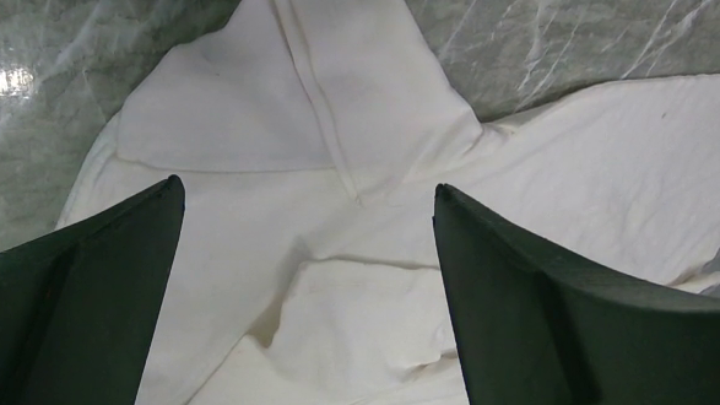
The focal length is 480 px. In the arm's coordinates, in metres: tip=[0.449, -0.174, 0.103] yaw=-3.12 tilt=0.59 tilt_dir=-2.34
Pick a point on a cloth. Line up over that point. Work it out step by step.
Cloth: at (309, 123)
Going straight down, the gripper lands at: (232, 93)
Gap right in the image ~ 0.039 m
Gap up in the image ~ -0.023 m
Image right, in the arm's axes = (cos(yaw), sin(yaw)) = (cos(-3.12), sin(-3.12)) = (-1.000, -0.022)
Image up, in the arm's axes = (-sin(yaw), cos(yaw)) = (0.022, -1.000)
Move = gap right * image right + gap up * image up = 0.039 * (-1.000, -0.022) + (-0.023) * (0.022, -1.000) = (-0.040, 0.022) m
New position = tip + move = (0.449, -0.174) + (-0.040, 0.022) = (0.409, -0.152) m
Distance to move = sqrt((-0.040)**2 + 0.022**2) = 0.046 m
Lined up before the move (within 0.02 m)? 0.046 >= 0.02, so no
